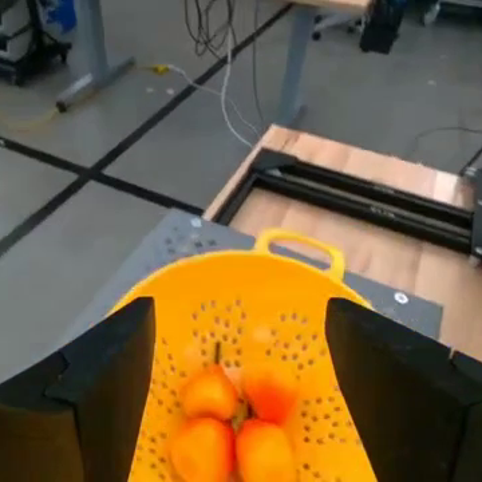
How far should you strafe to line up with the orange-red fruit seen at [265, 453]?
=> The lateral shift required before the jaws line up with the orange-red fruit seen at [265, 453] is 1.9 cm right.
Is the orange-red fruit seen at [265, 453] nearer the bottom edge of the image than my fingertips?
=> Yes.
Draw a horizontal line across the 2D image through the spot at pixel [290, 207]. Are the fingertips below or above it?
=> The fingertips appear below the spot at pixel [290, 207] in the 2D image.
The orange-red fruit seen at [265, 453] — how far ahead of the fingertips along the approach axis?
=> Moving straight along its axis, the tool tip reaches the level of the orange-red fruit seen at [265, 453] after 6.2 cm.
